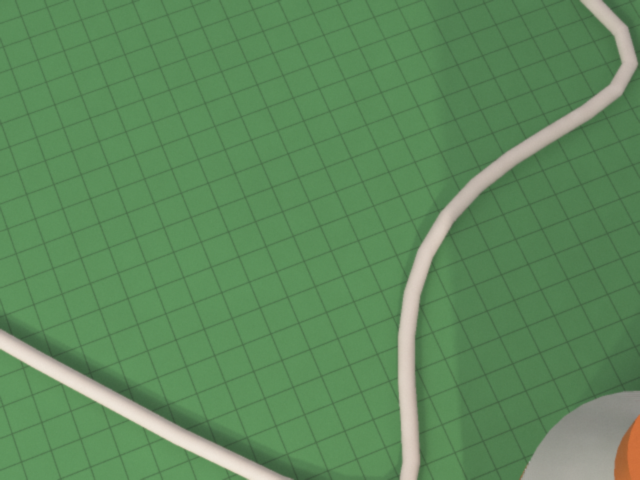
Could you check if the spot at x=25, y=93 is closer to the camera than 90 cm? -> yep
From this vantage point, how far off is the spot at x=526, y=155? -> 45.4 cm
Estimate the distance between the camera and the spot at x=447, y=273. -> 44.2 cm
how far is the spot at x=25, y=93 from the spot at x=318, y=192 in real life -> 10.7 cm
